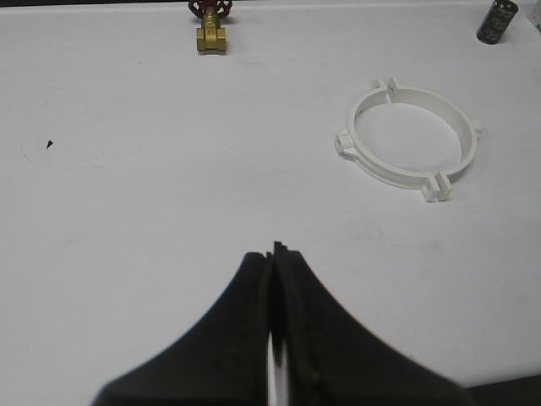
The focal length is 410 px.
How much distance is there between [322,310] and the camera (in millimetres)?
86

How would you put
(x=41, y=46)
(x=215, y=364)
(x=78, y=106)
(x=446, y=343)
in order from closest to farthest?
1. (x=215, y=364)
2. (x=446, y=343)
3. (x=78, y=106)
4. (x=41, y=46)

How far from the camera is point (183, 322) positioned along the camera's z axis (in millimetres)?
318

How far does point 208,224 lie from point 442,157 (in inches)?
9.74

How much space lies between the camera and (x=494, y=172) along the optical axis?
0.420 meters

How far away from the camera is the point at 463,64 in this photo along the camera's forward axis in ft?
1.674

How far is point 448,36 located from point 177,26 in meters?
0.347

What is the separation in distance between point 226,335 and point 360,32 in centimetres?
52.9

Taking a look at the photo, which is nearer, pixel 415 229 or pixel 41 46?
pixel 415 229

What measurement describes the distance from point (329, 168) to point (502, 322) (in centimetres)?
19.4

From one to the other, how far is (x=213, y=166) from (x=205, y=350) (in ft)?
1.114

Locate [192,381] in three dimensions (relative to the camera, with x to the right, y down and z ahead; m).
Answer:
(-0.011, 0.028, 0.060)

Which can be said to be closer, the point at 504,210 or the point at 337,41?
the point at 504,210

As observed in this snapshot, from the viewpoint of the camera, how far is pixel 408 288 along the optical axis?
34.5 centimetres

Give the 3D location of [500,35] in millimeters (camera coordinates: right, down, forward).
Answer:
(288, -187, 527)

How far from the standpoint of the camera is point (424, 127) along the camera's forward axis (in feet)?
1.481

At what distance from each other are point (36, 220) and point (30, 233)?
0.043ft

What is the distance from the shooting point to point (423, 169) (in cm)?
41.7

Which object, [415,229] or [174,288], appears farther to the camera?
[415,229]

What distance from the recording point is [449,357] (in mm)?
316

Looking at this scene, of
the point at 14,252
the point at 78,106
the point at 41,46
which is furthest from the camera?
the point at 41,46

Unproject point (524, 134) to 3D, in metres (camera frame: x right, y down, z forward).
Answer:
(0.270, -0.053, 0.445)

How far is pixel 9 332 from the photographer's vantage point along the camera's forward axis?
307 mm
